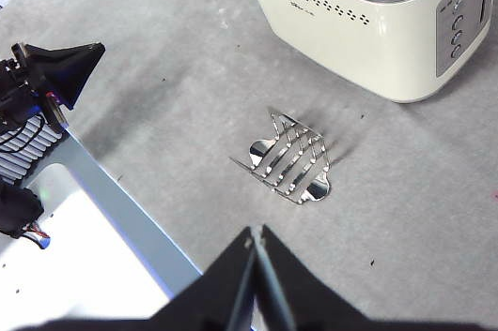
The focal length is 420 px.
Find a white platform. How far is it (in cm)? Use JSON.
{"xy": [39, 254], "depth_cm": 56.4}
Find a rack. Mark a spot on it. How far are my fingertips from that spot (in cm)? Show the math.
Where the fingertips would meet: at (259, 256), depth ≈ 12.3 cm
Rack: at (291, 161), depth ≈ 49.0 cm
Forward = object depth - fingertip depth = 49.0 - 12.3 = 36.7 cm
Right of the fingertips ≈ 4.0 cm
Down from the fingertips ≈ -2.2 cm
Distance = sqrt(forward^2 + right^2 + down^2) = sqrt(36.7^2 + 4.0^2 + (-2.2)^2) = 37.0 cm
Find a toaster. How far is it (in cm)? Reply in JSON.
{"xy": [371, 16], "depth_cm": 34.5}
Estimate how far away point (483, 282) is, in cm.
37.5
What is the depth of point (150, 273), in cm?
50.2
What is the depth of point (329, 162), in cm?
47.4
